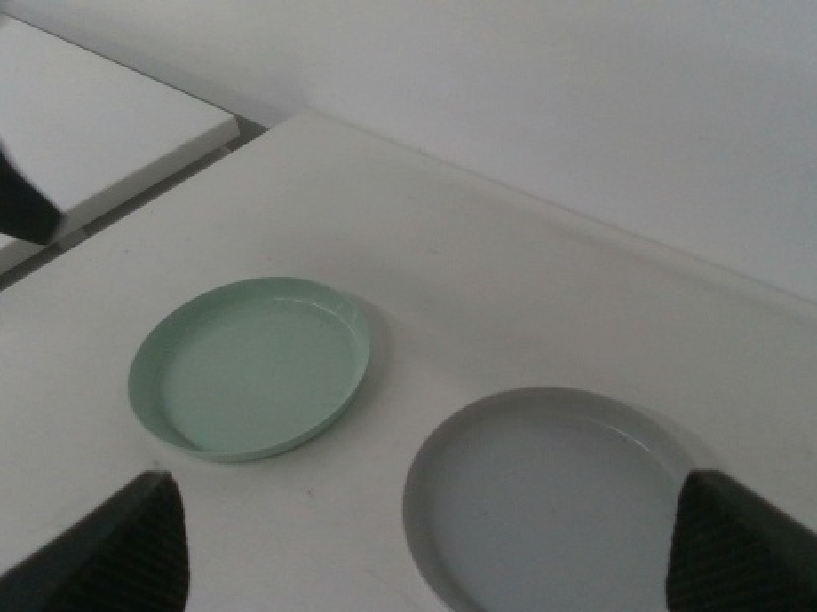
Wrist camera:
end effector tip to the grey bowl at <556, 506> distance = 41.7 cm.
